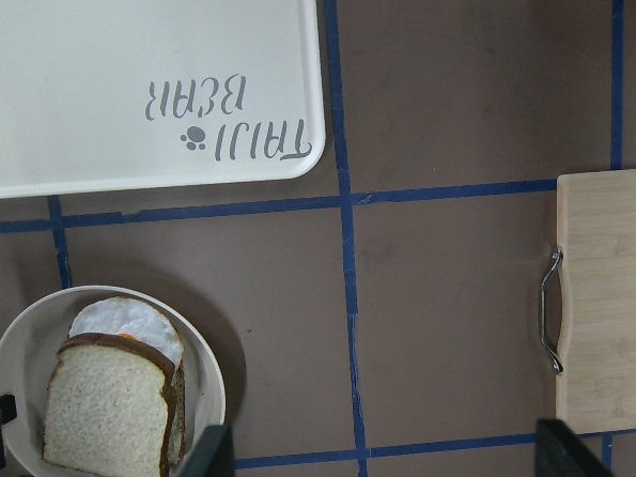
the plate at (32,341) distance along gripper axis - 0.272 meters
gripper translation to the cutting board at (621,218) - right by 0.225 meters / up by 0.058 meters / forward by 0.274 meters
the bread at (112,391) left or right of hand - left
the bread at (112,391) approach depth from the fingertips - 0.234 meters
the plate at (32,341) horizontal offset from tool tip - left by 0.288 meters
